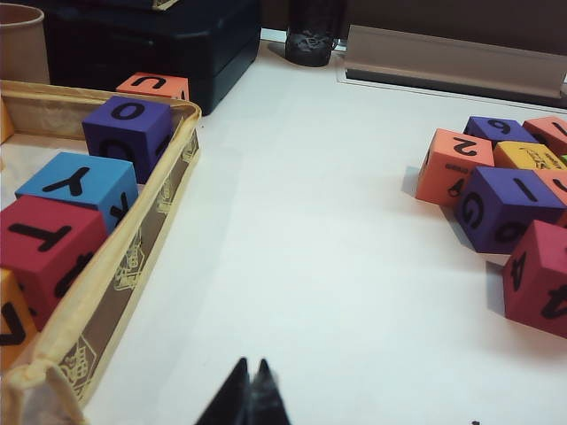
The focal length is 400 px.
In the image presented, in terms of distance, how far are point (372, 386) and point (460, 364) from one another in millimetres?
58

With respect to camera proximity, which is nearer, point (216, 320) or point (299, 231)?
point (216, 320)

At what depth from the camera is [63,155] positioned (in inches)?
10.80

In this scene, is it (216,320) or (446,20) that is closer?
(216,320)

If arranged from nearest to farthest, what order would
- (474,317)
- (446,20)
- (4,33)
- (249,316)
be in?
(249,316)
(474,317)
(4,33)
(446,20)

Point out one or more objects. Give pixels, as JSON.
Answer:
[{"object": "cloth-edged tray", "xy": [150, 221]}]

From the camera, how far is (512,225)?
0.307m

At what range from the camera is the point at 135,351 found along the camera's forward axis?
8.78 inches

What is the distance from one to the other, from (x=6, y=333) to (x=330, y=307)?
178 mm

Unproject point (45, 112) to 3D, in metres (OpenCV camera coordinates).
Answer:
(-0.222, -0.092, 0.365)

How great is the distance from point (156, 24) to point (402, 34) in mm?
403

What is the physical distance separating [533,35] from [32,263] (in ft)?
2.550

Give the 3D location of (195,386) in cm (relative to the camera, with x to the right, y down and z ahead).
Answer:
(-5.0, 9.1, 21.2)

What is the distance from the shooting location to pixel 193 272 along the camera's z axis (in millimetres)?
273

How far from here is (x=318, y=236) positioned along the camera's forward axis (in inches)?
12.48

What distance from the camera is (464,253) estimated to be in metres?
0.321

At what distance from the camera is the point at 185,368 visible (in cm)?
21.9

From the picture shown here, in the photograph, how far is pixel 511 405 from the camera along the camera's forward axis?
0.223 meters
